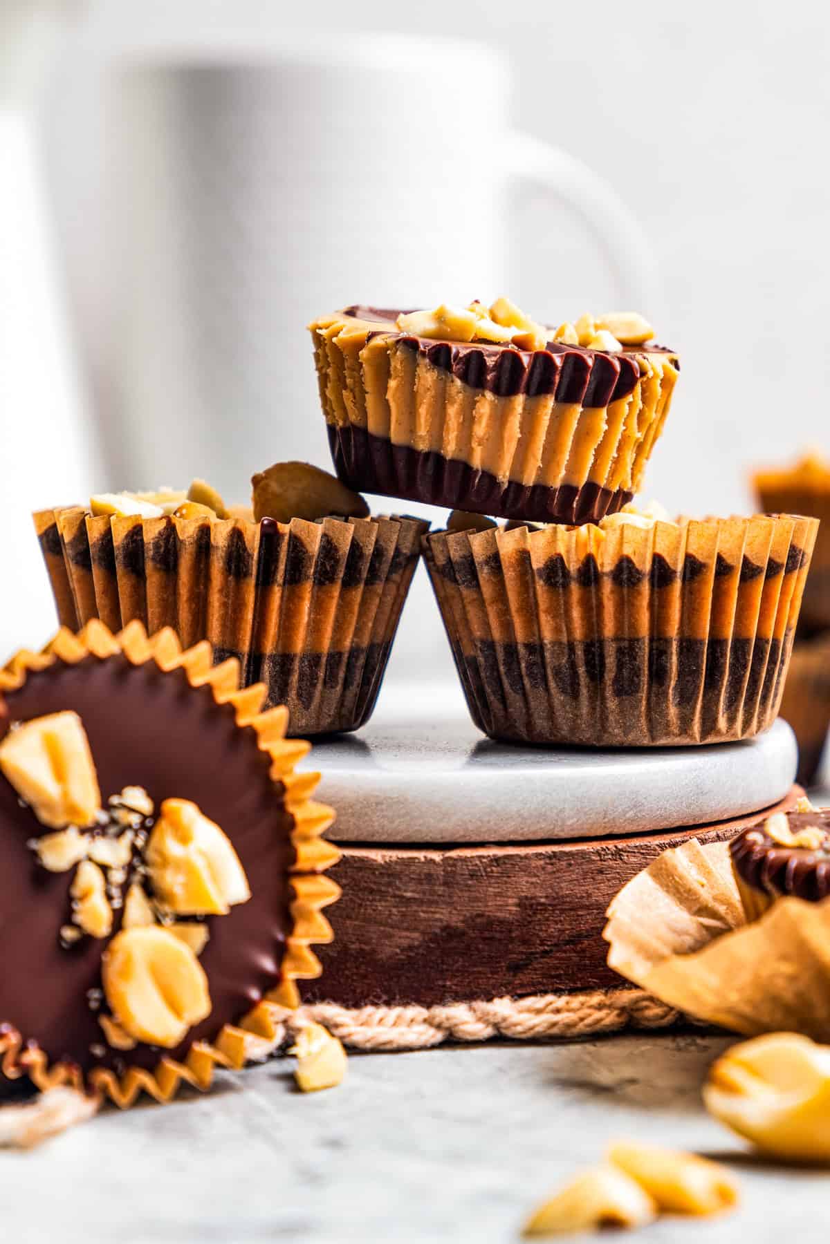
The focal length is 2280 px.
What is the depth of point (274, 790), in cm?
27.1
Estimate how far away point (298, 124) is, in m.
0.452
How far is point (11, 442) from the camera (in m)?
0.488
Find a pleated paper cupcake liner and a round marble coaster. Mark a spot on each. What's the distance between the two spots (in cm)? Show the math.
Pleated paper cupcake liner: pixel (625, 627), depth ≈ 30.7 cm
Round marble coaster: pixel (529, 784), depth ≈ 29.4 cm
Offset in the image plane ≈ 2.4 cm
Depth offset = 30.7 − 29.4 = 1.3 cm
Straight-line distance = √(offset in the image plane² + depth offset²) = √(2.4² + 1.3²) = 2.7 cm
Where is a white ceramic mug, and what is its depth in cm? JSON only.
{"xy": [303, 229], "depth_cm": 45.7}
